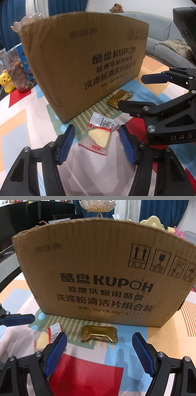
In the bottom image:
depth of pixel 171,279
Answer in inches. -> Somewhere near 3.4 in.
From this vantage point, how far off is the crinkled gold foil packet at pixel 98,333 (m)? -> I'd say 0.145 m.
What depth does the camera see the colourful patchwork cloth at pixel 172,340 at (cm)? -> The depth is 14.0 cm.
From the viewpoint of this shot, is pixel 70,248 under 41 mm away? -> No.
